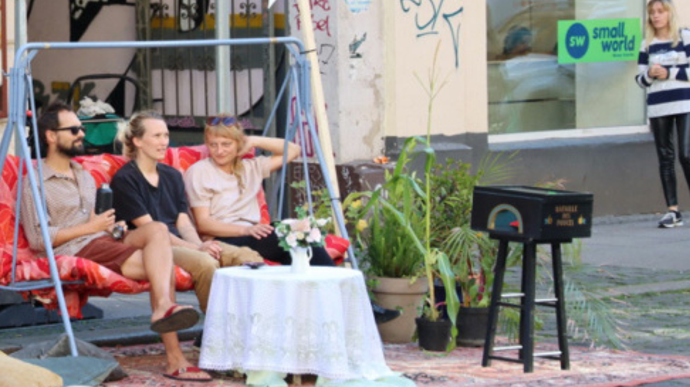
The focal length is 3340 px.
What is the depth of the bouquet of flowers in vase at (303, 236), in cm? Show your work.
Edge pixels: (275, 235), (324, 235)
Actual size ≈ 25.5 cm
Apparent size = 324 − 275 = 49 px
Depth = focal length × actual size / apparent size = 3340 × 25.5 / 49 = 1738.2 cm
